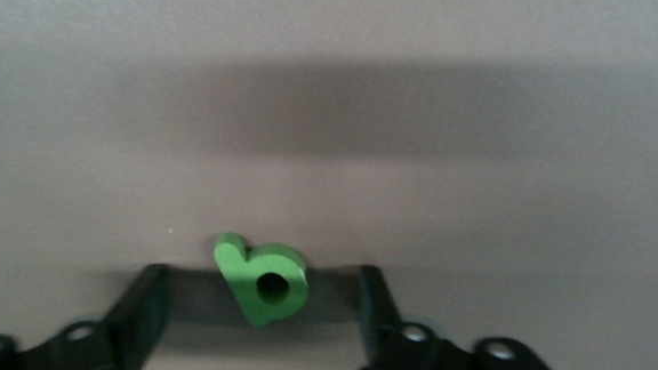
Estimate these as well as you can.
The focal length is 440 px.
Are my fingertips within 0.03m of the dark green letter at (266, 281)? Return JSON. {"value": true}
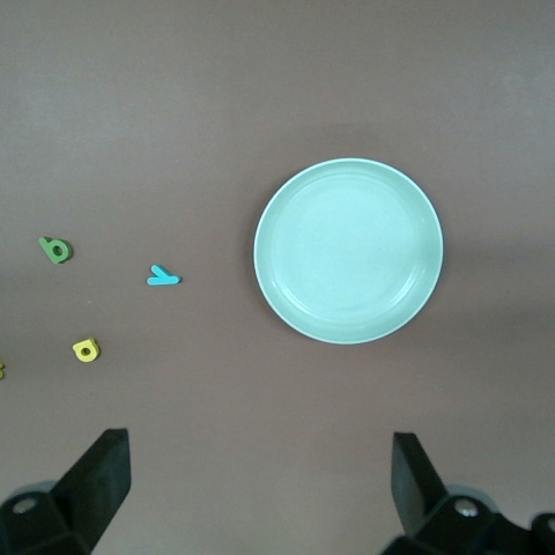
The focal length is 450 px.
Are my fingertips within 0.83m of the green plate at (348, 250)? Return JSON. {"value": true}
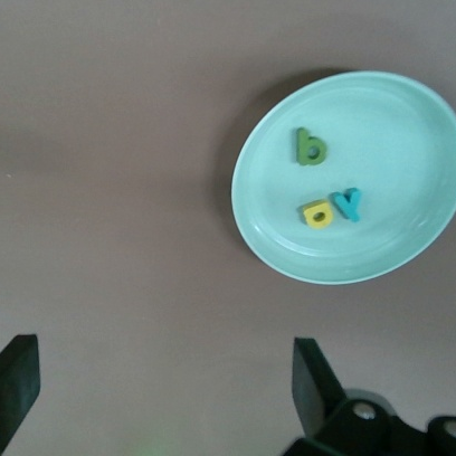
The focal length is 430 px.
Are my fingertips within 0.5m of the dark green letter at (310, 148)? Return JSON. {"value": true}
